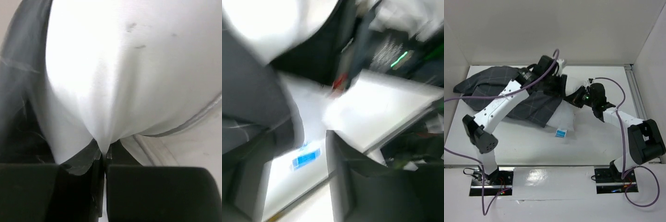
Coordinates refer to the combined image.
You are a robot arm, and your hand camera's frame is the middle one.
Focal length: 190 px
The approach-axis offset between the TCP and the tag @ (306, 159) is 4.5 in.
